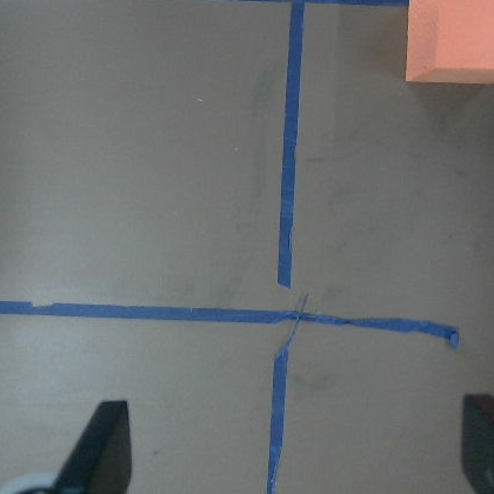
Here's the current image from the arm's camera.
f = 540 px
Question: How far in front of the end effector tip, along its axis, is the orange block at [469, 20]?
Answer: roughly 0.196 meters

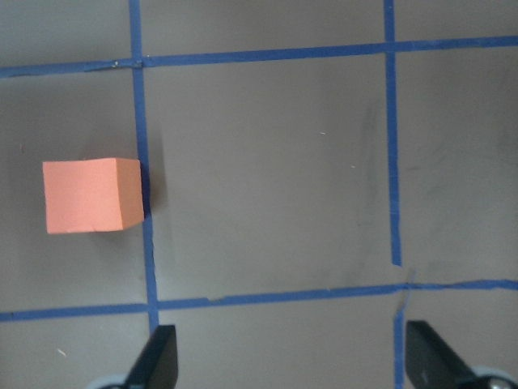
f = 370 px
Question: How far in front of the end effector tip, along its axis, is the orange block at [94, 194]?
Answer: roughly 0.152 meters

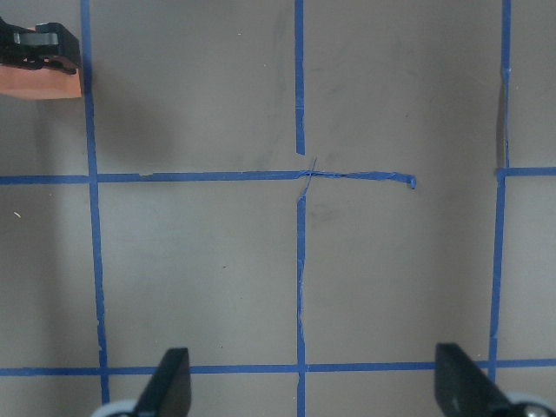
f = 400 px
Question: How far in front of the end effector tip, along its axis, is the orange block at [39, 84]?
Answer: roughly 0.263 meters

